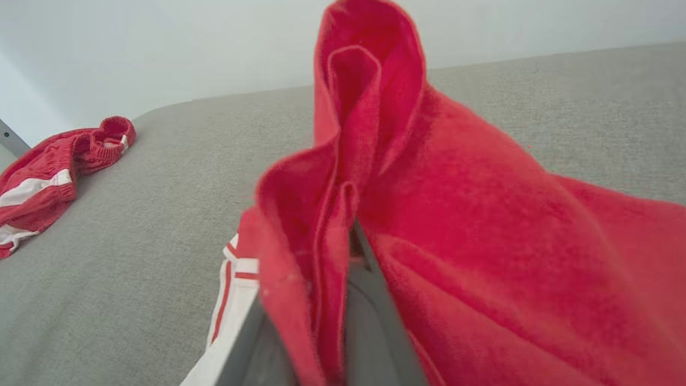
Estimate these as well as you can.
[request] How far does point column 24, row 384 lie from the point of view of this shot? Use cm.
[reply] That's 25.6cm.
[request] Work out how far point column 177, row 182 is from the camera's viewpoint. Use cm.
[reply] Roughly 36.1cm from the viewpoint.
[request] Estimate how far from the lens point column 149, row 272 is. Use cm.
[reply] It's 27.9cm away.
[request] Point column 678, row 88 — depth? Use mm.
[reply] Roughly 242mm.
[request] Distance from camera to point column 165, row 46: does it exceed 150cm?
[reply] No
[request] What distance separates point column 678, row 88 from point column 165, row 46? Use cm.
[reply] Approximately 76.1cm.
